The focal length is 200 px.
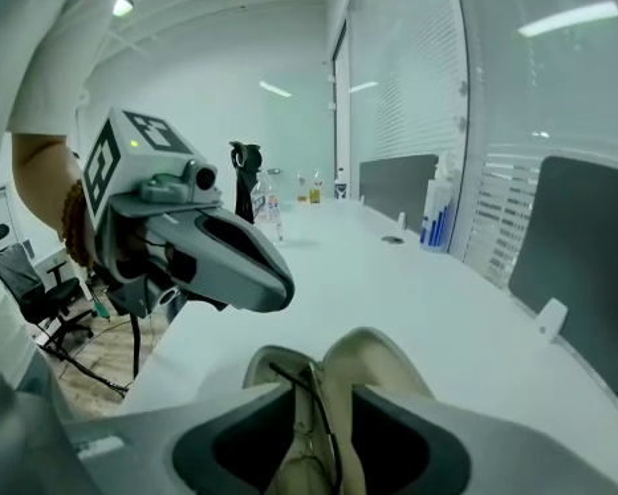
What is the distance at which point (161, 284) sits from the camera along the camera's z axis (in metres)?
0.116

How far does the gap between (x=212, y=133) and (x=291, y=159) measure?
3.232 feet

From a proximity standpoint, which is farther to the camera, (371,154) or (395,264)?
(371,154)

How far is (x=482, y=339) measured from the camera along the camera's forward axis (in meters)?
0.216

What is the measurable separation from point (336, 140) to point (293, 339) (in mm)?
2231

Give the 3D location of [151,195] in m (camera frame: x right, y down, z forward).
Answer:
(-0.091, -0.033, 0.103)

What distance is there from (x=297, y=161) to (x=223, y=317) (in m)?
2.291

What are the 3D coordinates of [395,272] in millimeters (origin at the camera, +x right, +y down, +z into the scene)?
(184, 50, 400)

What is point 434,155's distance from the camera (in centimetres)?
49.1

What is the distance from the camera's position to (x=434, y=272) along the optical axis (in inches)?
15.69

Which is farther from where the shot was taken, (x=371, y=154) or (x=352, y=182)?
(x=352, y=182)

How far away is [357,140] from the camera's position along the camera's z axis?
4.124 feet

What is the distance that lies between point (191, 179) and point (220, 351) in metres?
0.192

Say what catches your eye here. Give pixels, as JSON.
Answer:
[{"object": "case", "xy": [382, 370]}]

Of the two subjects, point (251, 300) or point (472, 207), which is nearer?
point (251, 300)

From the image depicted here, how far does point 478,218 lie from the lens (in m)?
0.369

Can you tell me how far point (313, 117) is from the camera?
82.17 inches

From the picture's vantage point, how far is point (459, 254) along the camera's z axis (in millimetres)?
430
